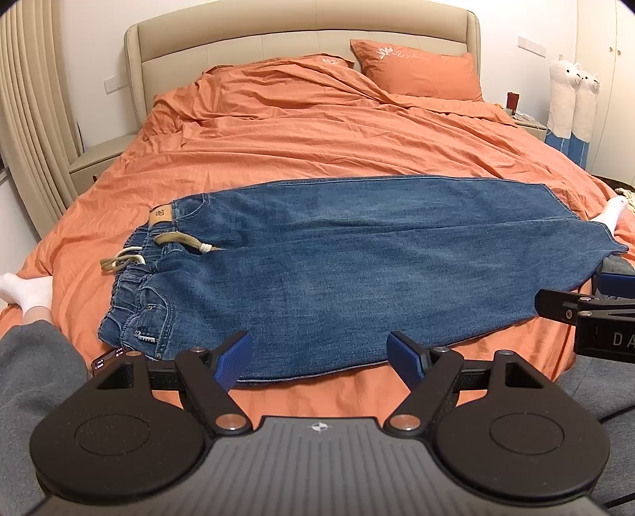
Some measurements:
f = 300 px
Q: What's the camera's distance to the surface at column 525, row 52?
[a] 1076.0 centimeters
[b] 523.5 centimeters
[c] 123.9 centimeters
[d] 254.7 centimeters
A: c
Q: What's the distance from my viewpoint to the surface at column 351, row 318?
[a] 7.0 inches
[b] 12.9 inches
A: b
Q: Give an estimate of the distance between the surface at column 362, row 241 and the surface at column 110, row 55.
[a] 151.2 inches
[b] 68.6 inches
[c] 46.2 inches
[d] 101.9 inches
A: b
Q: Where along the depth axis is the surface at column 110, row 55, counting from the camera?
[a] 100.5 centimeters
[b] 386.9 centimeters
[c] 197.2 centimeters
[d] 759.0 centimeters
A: a
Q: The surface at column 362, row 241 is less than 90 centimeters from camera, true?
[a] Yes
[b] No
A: a
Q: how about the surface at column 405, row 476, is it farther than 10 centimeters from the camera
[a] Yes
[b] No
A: b
